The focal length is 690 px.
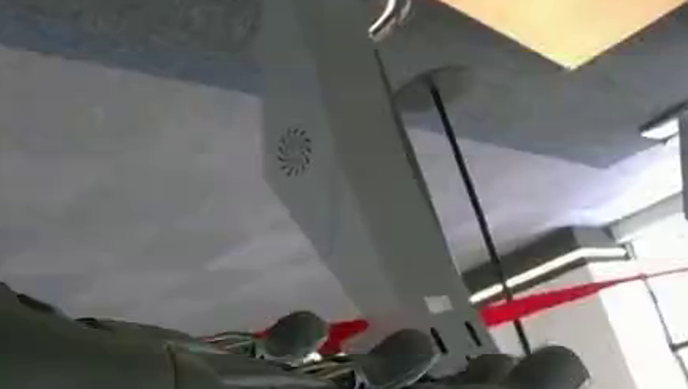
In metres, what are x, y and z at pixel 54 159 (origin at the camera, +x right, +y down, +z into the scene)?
(-0.820, -0.099, 1.999)

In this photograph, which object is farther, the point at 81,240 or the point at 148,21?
the point at 81,240

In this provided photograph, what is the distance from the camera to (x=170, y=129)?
2.044 meters

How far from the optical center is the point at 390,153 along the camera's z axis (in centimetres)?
129.5

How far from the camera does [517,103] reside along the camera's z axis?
265.2cm

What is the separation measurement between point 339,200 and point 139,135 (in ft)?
3.366

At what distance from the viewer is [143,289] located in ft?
10.995

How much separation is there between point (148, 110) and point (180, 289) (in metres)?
1.795

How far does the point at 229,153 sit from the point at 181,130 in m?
0.265

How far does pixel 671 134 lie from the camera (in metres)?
3.584

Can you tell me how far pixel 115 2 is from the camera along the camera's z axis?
1482 mm

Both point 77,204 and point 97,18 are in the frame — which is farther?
point 77,204

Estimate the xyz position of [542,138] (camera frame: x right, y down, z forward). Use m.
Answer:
(0.917, -0.256, 3.129)

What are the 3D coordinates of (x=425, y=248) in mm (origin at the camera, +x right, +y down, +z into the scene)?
(146, 97, 1223)

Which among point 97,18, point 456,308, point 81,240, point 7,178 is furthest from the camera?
point 81,240

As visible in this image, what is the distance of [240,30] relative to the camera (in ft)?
5.576

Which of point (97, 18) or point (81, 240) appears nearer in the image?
point (97, 18)

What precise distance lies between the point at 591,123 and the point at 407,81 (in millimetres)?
1286

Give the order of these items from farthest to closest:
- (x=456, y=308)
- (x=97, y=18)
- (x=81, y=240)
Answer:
(x=81, y=240)
(x=97, y=18)
(x=456, y=308)

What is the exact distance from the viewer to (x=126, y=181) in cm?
225.5

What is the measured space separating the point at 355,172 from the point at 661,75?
213.6 centimetres

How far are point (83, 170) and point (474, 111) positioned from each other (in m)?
1.402

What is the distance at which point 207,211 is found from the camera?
270.4 centimetres
